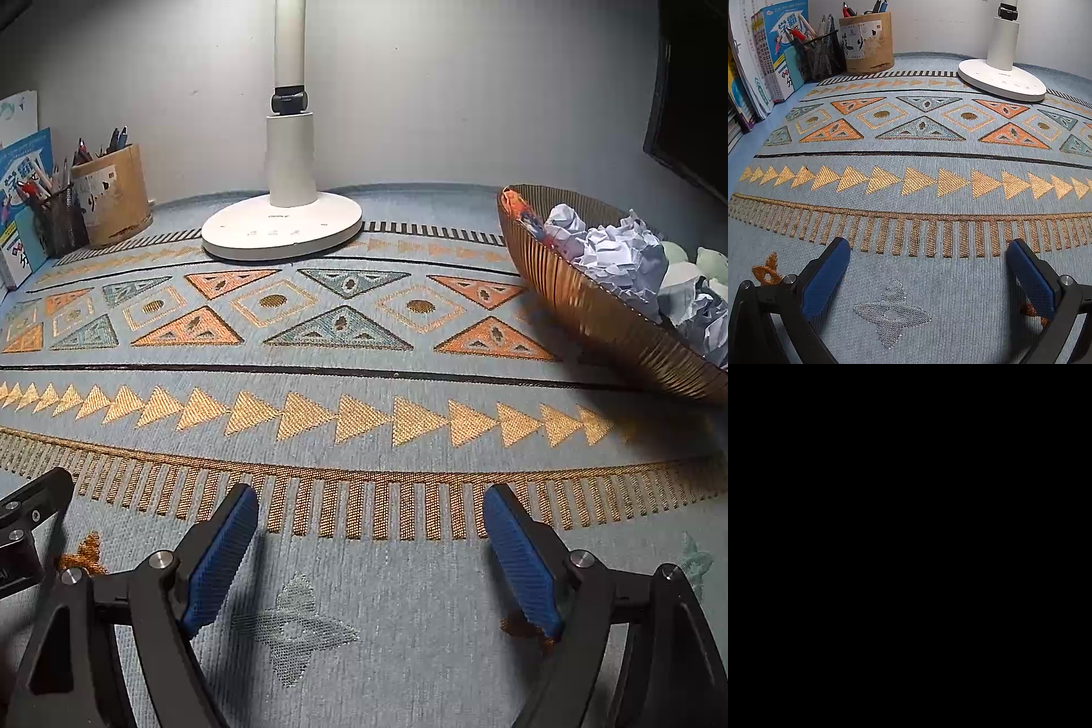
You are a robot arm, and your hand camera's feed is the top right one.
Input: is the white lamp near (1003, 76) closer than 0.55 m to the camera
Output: Yes.
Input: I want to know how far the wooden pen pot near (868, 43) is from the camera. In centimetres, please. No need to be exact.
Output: 25 cm.
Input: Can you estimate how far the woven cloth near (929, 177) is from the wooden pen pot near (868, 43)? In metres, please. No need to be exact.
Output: 0.27 m.
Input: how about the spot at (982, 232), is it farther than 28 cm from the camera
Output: No.
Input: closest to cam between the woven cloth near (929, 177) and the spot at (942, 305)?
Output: The spot at (942, 305).
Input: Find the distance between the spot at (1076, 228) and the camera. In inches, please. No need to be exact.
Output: 4 in.
